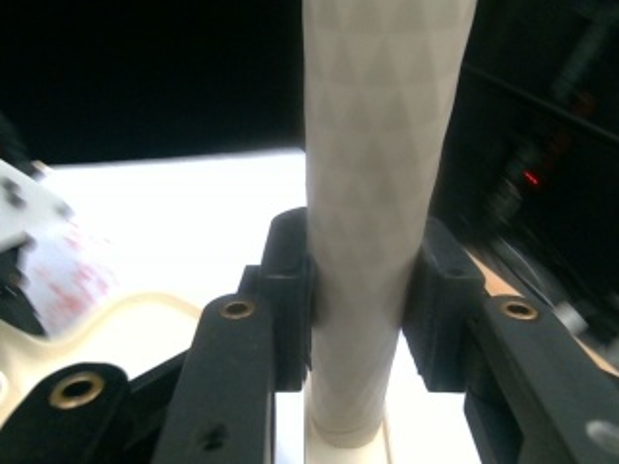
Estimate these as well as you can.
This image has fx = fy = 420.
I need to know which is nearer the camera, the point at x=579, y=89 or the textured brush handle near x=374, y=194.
textured brush handle near x=374, y=194
